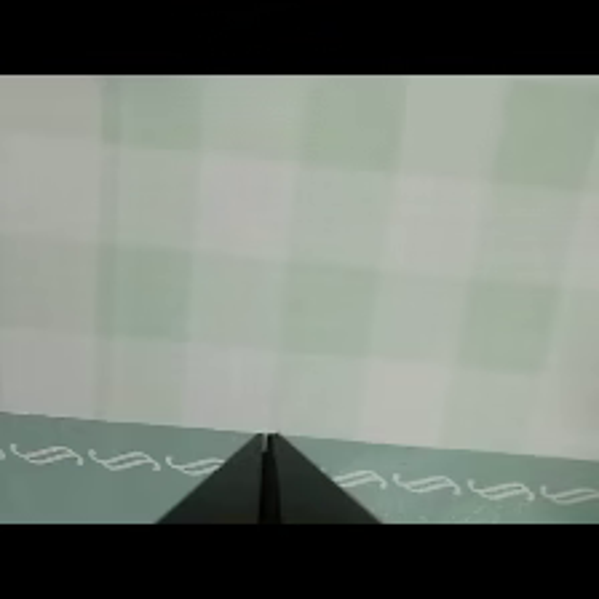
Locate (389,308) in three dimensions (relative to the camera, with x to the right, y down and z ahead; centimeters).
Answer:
(5.8, -1.1, 27.7)

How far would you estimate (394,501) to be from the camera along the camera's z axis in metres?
0.294

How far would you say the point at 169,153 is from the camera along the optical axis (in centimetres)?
26.0

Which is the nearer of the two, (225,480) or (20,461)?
(225,480)

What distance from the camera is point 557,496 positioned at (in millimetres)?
291

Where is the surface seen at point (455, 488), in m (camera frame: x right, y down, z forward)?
(0.093, 0.074, 0.291)

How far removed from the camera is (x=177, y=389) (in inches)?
11.13

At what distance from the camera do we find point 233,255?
10.58 inches

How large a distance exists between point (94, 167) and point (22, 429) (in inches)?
4.92

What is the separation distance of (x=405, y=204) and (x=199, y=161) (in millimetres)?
91

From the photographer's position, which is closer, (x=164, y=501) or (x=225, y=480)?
(x=225, y=480)

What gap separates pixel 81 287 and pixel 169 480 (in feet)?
0.327

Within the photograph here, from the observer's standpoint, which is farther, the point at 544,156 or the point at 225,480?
the point at 544,156

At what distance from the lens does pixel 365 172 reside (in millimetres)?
263

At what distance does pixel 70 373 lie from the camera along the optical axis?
0.280m

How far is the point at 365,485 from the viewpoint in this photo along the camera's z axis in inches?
11.43

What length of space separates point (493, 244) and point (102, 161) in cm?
17.4

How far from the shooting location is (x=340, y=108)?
0.256 metres

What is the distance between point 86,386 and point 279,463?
14.3cm

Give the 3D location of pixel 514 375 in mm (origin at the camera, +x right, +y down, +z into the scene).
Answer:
(117, 20, 282)

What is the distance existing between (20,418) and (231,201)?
14.0 centimetres
